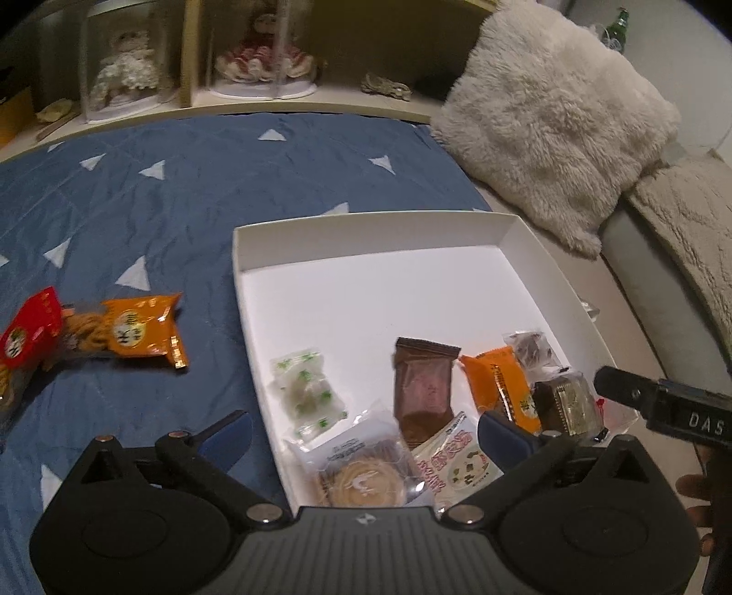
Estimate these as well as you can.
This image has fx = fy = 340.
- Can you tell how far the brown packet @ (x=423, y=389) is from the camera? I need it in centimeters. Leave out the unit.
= 25.9
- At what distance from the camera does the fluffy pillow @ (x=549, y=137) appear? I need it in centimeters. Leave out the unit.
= 38.6
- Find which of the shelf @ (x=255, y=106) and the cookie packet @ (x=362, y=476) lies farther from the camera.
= shelf
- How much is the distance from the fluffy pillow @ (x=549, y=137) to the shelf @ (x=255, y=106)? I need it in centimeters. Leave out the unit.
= 45.2
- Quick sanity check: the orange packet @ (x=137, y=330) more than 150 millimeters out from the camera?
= yes
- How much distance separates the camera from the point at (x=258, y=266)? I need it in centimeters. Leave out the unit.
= 29.8
